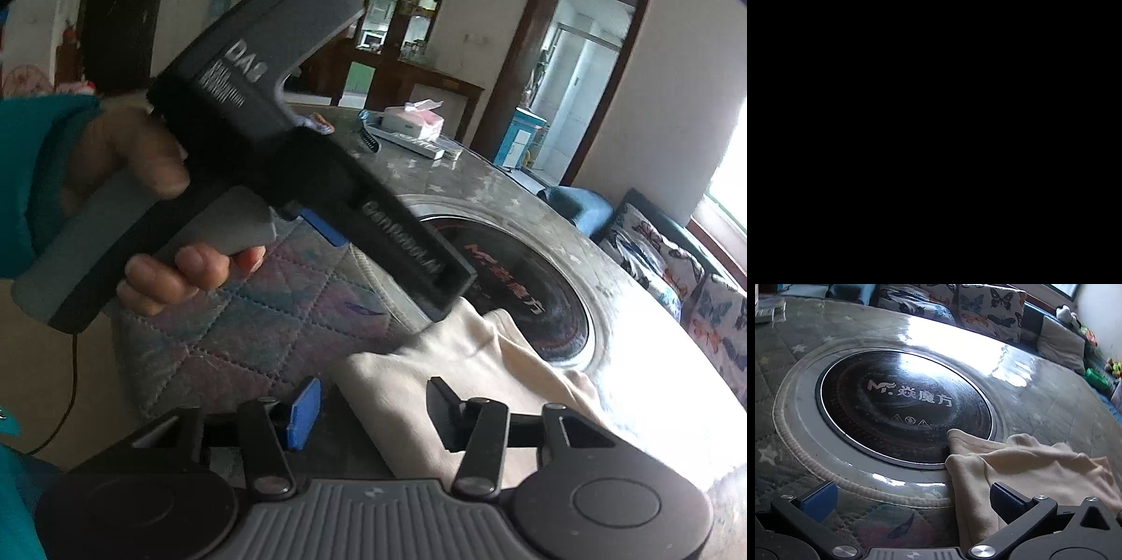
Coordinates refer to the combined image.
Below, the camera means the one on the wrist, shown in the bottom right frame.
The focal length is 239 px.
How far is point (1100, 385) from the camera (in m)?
1.651
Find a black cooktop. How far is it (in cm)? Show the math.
Position in the image: (903, 405)
Opposite edges: (820, 379), (981, 437)
Span in pixels = √((981 − 820)² + (437 − 379)²) = 171 px
True span ≈ 20.8 cm
Depth = focal length × true span / span in pixels = 239 × 20.8 / 171 = 29.1 cm
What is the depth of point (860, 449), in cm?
21.7
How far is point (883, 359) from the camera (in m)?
0.347
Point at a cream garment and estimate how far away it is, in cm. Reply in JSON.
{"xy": [1025, 473], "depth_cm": 23.5}
